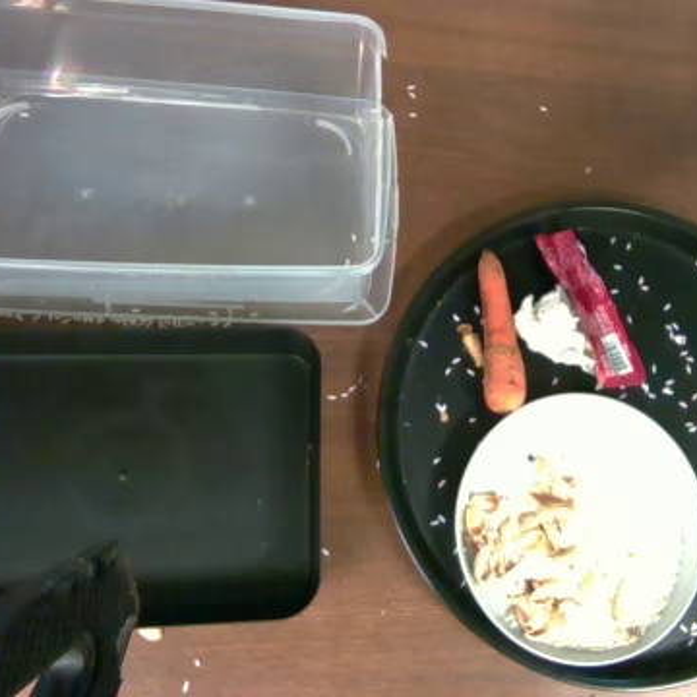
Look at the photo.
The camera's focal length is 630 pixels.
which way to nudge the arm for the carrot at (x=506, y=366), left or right right
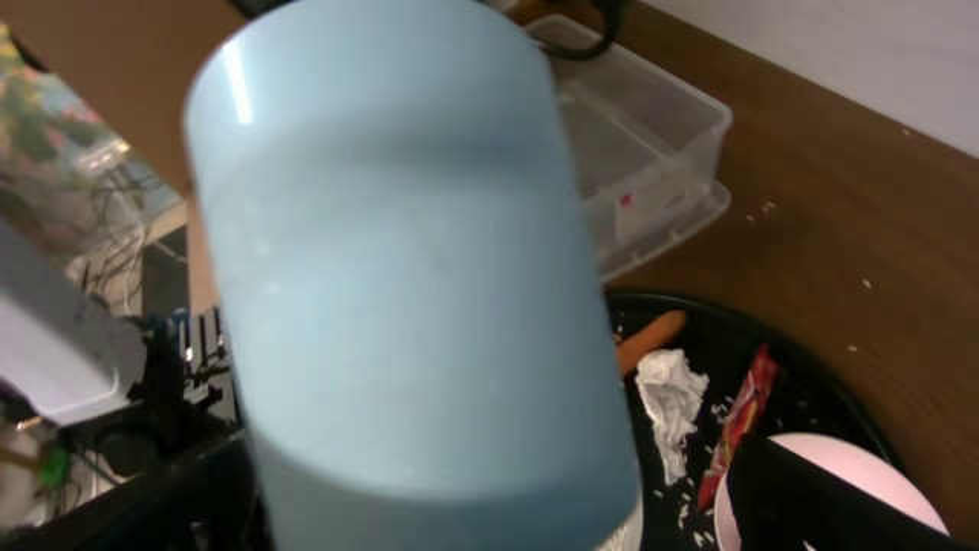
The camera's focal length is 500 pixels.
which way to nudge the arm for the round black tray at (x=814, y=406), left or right right
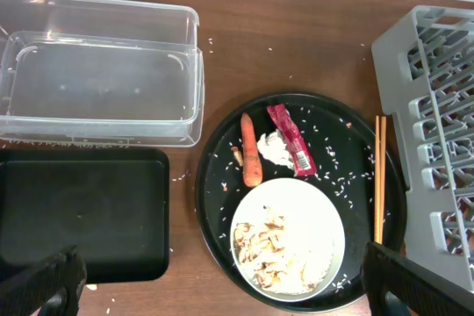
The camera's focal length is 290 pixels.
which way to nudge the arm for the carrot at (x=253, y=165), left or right right
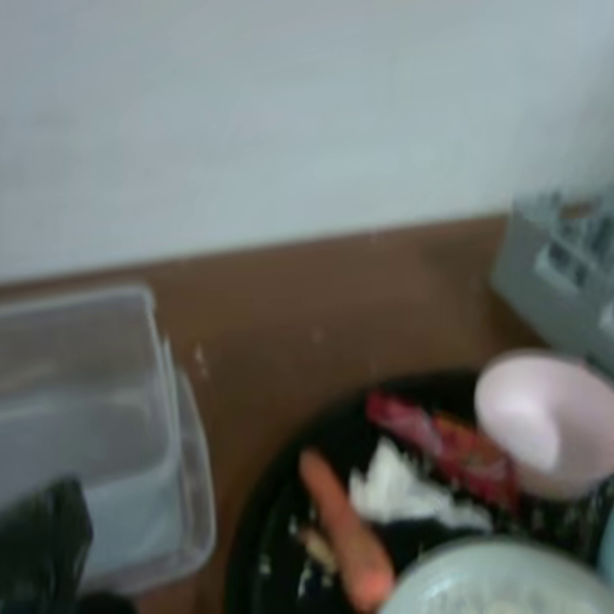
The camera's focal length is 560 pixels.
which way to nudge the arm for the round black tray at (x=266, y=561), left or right left
